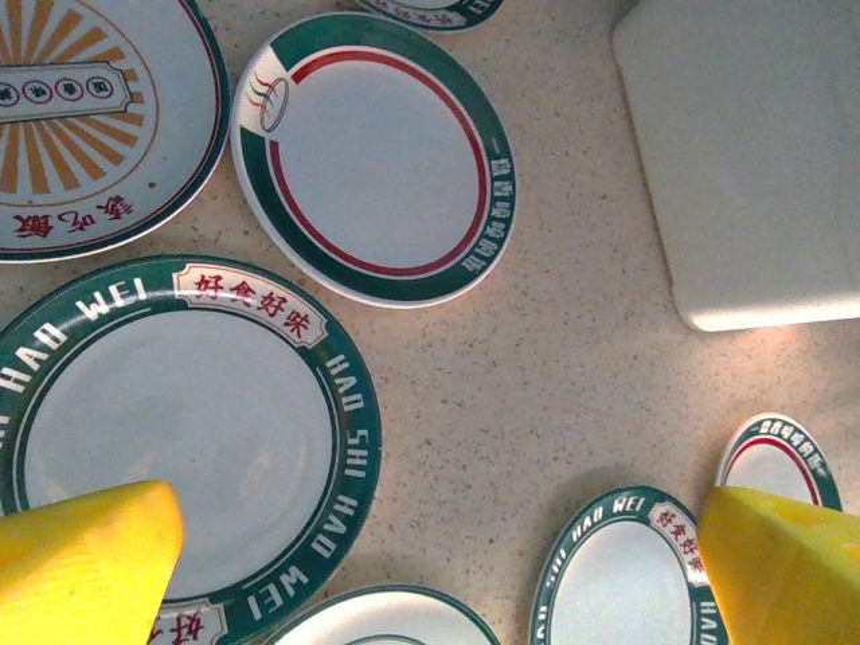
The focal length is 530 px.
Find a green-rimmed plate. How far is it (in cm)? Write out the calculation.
Position in the image: (374, 164)
Opposite edges: (273, 37), (474, 282)
Size in the image = sqrt((474 - 273)**2 + (282 - 37)**2) = 317 px
Real size ~ 17.8 cm
Depth = focal length * real size / size in the image = 530 * 17.8 / 317 = 29.8 cm
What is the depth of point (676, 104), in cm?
39.7
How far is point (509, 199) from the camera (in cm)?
34.5
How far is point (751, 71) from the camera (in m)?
0.347
